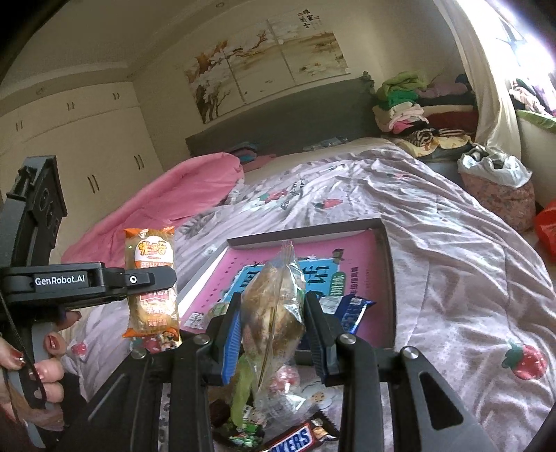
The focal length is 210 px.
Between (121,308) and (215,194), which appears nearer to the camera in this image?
(121,308)

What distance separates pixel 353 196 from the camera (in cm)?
51.2

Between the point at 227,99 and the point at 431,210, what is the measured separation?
8.121ft

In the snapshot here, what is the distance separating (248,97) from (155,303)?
245.6 cm

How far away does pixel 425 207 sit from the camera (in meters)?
0.327

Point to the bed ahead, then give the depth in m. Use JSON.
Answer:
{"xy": [434, 275], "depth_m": 0.201}

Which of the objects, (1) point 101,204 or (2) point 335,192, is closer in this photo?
(2) point 335,192

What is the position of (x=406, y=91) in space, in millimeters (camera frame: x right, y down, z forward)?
(991, -1149, 1077)

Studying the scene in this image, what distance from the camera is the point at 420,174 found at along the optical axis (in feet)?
1.562

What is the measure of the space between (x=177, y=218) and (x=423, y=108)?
1731mm

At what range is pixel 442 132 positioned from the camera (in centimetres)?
99.9

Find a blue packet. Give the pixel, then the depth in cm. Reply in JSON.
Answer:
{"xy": [354, 309], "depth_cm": 18.7}

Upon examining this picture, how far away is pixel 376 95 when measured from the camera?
142.3cm

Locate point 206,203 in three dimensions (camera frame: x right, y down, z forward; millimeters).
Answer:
(-299, -172, 882)

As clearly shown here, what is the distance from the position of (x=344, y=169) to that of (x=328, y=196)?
246 mm

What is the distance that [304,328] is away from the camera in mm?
101

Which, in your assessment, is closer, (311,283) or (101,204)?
(311,283)

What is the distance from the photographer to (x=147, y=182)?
95.31 inches

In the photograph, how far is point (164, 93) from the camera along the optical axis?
82.18 inches
